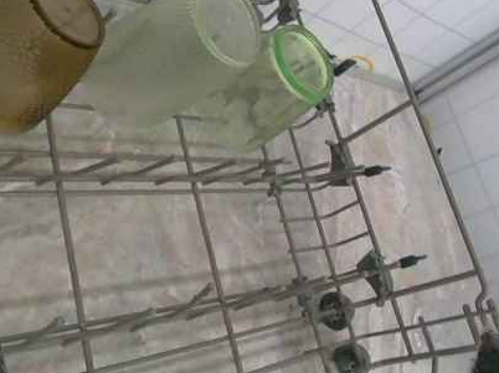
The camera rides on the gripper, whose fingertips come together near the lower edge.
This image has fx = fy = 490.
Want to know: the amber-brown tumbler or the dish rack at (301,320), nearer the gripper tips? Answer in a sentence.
The amber-brown tumbler — that one's closer.
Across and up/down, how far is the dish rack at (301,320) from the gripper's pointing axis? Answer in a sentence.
The gripper should go 58 mm to the right and 231 mm down.
